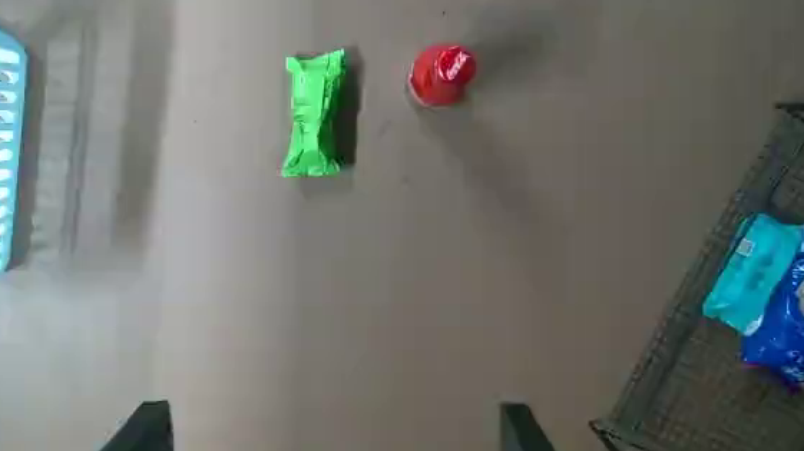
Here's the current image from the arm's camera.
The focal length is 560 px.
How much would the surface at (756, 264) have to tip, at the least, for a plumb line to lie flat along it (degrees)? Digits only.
65
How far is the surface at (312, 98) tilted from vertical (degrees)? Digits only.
75
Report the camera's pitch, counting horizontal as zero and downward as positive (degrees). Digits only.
80
